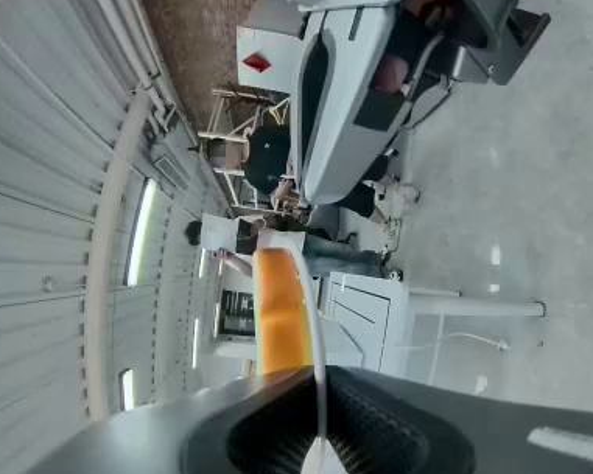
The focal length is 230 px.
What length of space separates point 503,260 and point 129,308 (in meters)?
3.903

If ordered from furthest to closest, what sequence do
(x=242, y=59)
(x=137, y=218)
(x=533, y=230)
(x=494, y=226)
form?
(x=137, y=218) > (x=242, y=59) > (x=494, y=226) > (x=533, y=230)

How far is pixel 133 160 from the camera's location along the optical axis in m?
2.459

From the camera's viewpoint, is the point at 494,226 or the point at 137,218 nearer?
the point at 494,226

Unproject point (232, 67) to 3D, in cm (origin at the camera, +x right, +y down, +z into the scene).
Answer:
(-66.8, -171.4, 210.5)

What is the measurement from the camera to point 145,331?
10.677ft

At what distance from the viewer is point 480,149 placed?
113.0 cm

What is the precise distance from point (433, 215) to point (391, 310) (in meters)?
1.256

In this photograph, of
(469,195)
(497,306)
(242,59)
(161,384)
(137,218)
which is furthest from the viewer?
(161,384)

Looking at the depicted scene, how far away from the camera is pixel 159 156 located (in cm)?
278.5

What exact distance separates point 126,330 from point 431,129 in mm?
4132

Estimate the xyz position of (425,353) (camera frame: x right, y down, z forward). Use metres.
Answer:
(0.365, 0.333, 0.560)

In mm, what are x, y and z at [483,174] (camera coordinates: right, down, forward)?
(1059, -382, 1095)

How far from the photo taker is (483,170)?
1.096 metres

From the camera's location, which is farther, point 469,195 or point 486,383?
point 469,195

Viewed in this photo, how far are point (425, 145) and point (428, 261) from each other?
0.966m

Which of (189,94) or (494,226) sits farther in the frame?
(189,94)

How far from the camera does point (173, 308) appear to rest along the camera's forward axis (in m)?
4.298

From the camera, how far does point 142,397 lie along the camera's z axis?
9.581ft

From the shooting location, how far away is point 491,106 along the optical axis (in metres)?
1.046

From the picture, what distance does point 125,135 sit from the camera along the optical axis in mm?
2114

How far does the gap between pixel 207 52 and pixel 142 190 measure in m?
1.527

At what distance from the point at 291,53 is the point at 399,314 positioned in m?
1.644
